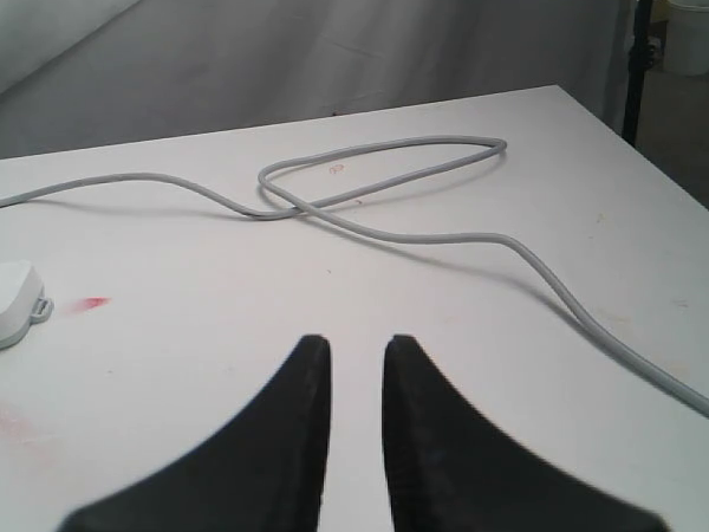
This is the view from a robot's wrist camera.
i need the depth for the spot at [101, 161]
I need it in m. Just the number.

0.628

The spot at [192, 268] — depth, in m? Just the number.

0.457

Is the distance from the camera to the power strip seen at [1, 302] smaller than the distance from the camera to the spot at [580, 438]?

No.

How much farther into the scene does the spot at [397, 193] lie than the spot at [11, 488], in m? Just the number.

0.212

Guess how far the spot at [698, 265] is from the lens. I need it in m. Just the number.

0.411

the spot at [189, 78] further than 2 meters from cam

No.

